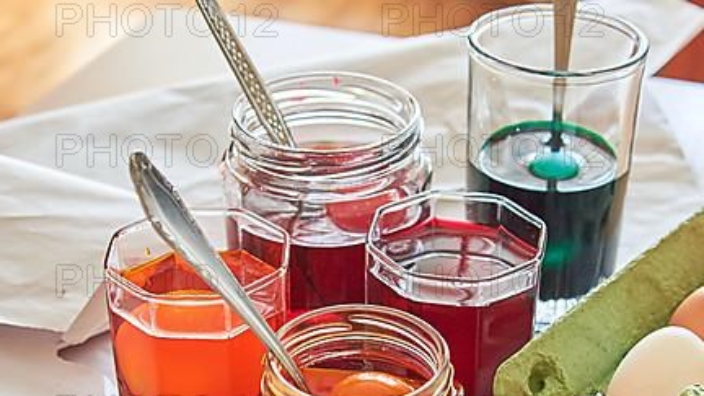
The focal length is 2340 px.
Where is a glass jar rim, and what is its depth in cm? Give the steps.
Location: (318, 85)
Endpoints: (232, 116), (421, 110)
Apparent size = √((421 - 232)² + (116 - 110)²) = 189 px
Physical size ≈ 7.3 cm
Distance from the camera = focal length · physical size / apparent size = 2340 · 7.3 / 189 = 90.4 cm
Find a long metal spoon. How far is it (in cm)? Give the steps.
Location: (201, 255)
Endpoints: (131, 155), (308, 391)
Apparent size = √((308 - 131)² + (391 - 155)²) = 295 px
Physical size ≈ 10.0 cm
Distance from the camera = focal length · physical size / apparent size = 2340 · 10.0 / 295 = 79.3 cm
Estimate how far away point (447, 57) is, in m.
1.105
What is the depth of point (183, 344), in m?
0.834
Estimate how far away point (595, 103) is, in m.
0.913
